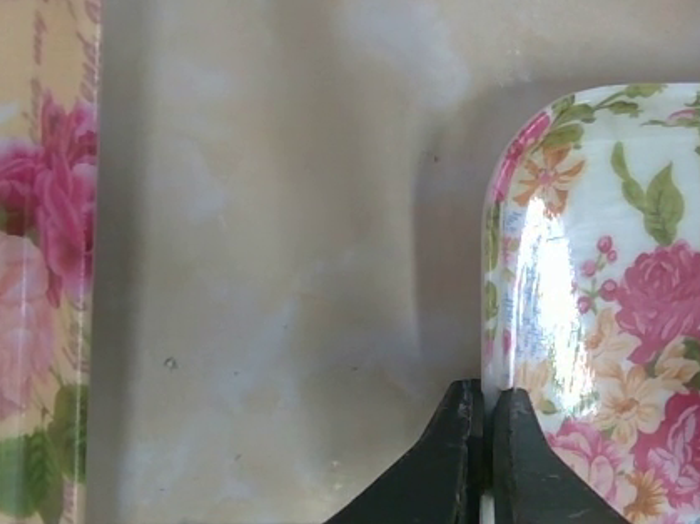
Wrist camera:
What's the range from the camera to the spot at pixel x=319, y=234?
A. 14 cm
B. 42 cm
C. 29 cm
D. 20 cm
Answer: A.
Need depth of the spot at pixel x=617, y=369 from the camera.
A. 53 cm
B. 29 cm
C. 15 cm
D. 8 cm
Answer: C.
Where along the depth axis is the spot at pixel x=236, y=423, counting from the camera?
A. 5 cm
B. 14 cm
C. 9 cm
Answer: B.
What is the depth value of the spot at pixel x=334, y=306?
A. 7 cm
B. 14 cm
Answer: B.
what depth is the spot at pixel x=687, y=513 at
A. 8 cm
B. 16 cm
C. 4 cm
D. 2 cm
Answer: B.
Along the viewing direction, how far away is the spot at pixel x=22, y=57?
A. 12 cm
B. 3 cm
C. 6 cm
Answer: A.
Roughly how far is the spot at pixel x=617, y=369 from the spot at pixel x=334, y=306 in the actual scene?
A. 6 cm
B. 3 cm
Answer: A.
